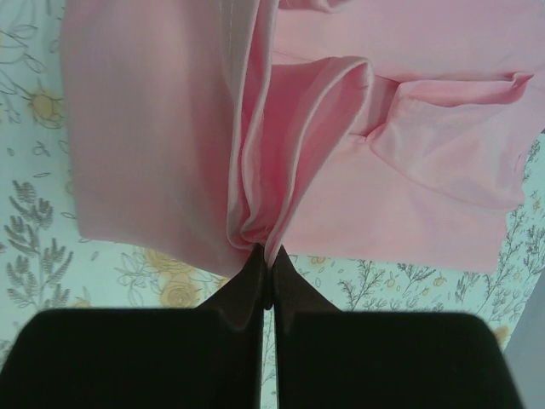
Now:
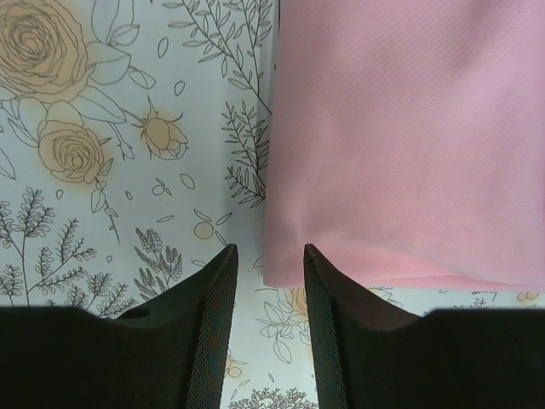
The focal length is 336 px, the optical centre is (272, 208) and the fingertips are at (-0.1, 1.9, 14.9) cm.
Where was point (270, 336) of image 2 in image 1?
[125, 284]
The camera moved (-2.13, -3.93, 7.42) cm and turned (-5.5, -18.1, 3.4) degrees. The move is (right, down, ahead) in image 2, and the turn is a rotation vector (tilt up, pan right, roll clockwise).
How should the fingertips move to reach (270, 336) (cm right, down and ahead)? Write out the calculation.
Same point in image 1: (125, 284)
Lens distortion: small
Corrected for the turn = (125, 284) rotated by (5.5, 18.1, -3.4) degrees = (244, 251)
Shift in y = 251 − 336 = -85 px
Pixels from centre = 251 − 208 = 43 px
Depth = (focal length × move down − pixels from centre × move ahead) ÷ shift = (336 × (-3.93) − 43 × 7.42) ÷ (-85) = (-1320.48 − 319.06) ÷ (-85) = -1639.54 ÷ (-85) = 19.3 cm
Right of the camera = (x − centre x) × depth ÷ focal length = (270 − 272) × 19.3 ÷ 336 = -0.1 cm
Down from the camera = (y − centre y) × depth ÷ focal length = (336 − 208) × 19.3 ÷ 336 = 7.4 cm
Offset = (right, down, depth) − fingertips = (-0.1, 7.4, 19.3) − (-0.1, 1.9, 14.9) = (0.0, 5.5, 4.4) cm
Between the fingers? no
